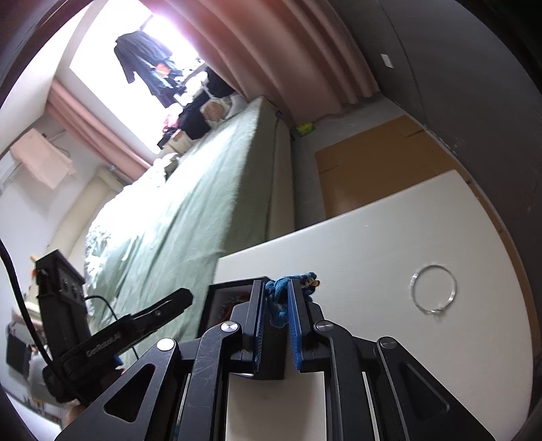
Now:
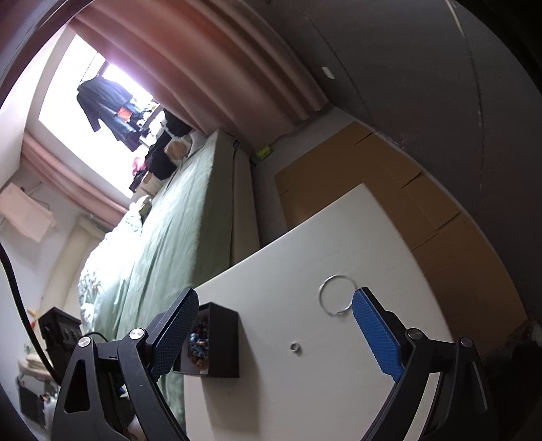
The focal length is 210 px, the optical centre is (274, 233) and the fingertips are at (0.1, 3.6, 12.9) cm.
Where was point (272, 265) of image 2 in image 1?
[341, 242]
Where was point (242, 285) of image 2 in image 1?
[300, 260]
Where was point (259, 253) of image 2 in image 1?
[321, 227]
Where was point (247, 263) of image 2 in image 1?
[304, 235]
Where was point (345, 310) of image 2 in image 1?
[442, 309]
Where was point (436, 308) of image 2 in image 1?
[528, 325]
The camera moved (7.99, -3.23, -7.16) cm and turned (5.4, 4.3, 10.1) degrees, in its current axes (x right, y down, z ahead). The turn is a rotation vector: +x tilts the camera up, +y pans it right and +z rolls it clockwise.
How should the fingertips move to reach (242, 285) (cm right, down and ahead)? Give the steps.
Match in image 1: (300, 260)
Lens distortion: small
Corrected for the turn = (300, 260) rotated by (-5.4, -4.3, -10.1) degrees = (291, 276)
Shift in x = 291 - 242 = 49 px
Pixels from centre = 291 - 274 = 17 px
Depth = (focal length * move right - pixels from centre * move ahead) / shift = (210 * 7.99 - 17 * (-7.16)) / 49 = (1677.9 - (-121.72)) / 49 = 1799.62 / 49 = 36.7 cm
Right of the camera ≈ -5.7 cm
Down from the camera ≈ 9.3 cm
From the fingertips = (right, down, depth) - fingertips = (-5.7, 9.3, 36.7) - (0.1, 3.6, 12.9) = (-5.8, 5.7, 23.8) cm
Would the fingertips close on that exact spot? no
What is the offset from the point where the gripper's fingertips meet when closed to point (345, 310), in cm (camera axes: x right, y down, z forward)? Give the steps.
Match in image 1: (442, 309)
Lens distortion: too large to triangulate
Depth ≈ 22.1 cm
Right of the camera ≈ 8.2 cm
Down from the camera ≈ 8.9 cm
From the fingertips = (right, down, depth) - fingertips = (8.2, 8.9, 22.1) - (0.1, 3.6, 12.9) = (8.1, 5.3, 9.2) cm
Would the fingertips close on that exact spot? no
